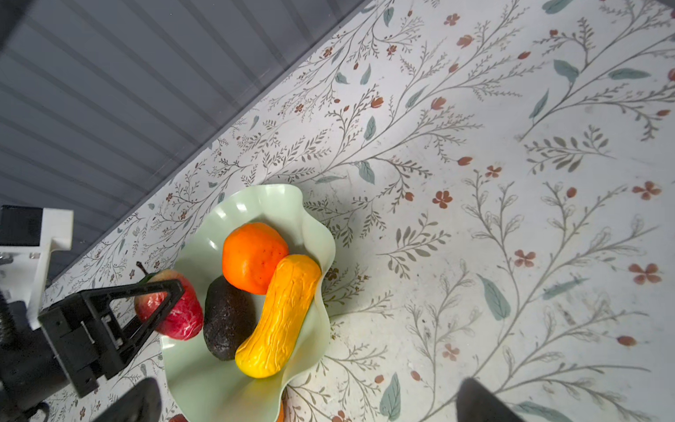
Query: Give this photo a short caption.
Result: Robot gripper with colourful produce on a floral surface
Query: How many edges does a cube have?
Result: Twelve edges
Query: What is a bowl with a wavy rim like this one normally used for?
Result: It is used to hold or serve food.
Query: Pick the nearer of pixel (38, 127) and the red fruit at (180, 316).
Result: red fruit at (180, 316)
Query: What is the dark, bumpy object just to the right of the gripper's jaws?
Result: An avocado
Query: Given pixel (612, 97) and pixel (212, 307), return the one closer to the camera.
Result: pixel (612, 97)
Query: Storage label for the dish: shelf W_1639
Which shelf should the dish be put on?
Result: The dish should go on shelf W_1639.
